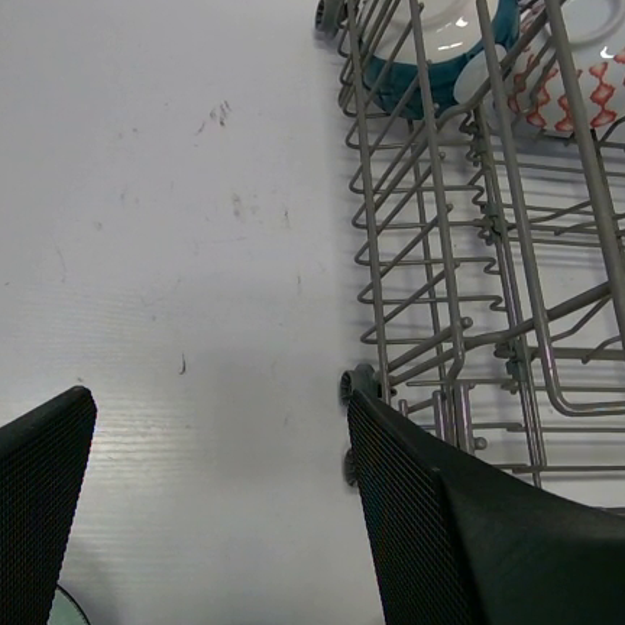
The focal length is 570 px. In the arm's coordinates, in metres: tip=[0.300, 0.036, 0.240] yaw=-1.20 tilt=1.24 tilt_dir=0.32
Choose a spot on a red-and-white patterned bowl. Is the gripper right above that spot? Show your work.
Red-and-white patterned bowl: pixel (621, 29)
Going straight down, the gripper lands at: (174, 485)
Offset right in the picture: about 0.282 m
Offset up in the picture: about 0.299 m
Picture right, in the arm's axes = (cos(yaw), sin(yaw)) = (cos(-1.20), sin(-1.20)) = (0.362, -0.932)
Picture up, in the arm's axes = (-sin(yaw), cos(yaw)) = (0.932, 0.362)
Move = offset right * picture right + offset up * picture up = 0.282 * (0.362, -0.932) + 0.299 * (0.932, 0.362) = (0.381, -0.155) m
Goal = tip + move = (0.300, 0.036) + (0.381, -0.155) = (0.681, -0.119) m
Distance to move = sqrt(0.381^2 + (-0.155)^2) = 0.411 m
Lined up (within 0.02 m)? 0.411 >= 0.02, so no
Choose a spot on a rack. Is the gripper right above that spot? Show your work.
Rack: pixel (530, 256)
Going straight down, the gripper lands at: (174, 485)
Offset right in the picture: about 0.126 m
Offset up in the picture: about 0.073 m
Picture right, in the arm's axes = (cos(yaw), sin(yaw)) = (cos(-1.20), sin(-1.20)) = (0.362, -0.932)
Picture up, in the arm's axes = (-sin(yaw), cos(yaw)) = (0.932, 0.362)
Move = offset right * picture right + offset up * picture up = 0.126 * (0.362, -0.932) + 0.073 * (0.932, 0.362) = (0.114, -0.091) m
Goal = tip + move = (0.300, 0.036) + (0.114, -0.091) = (0.414, -0.055) m
Distance to move = sqrt(0.114^2 + (-0.091)^2) = 0.146 m
Lined up (within 0.02 m)? 0.146 >= 0.02, so no
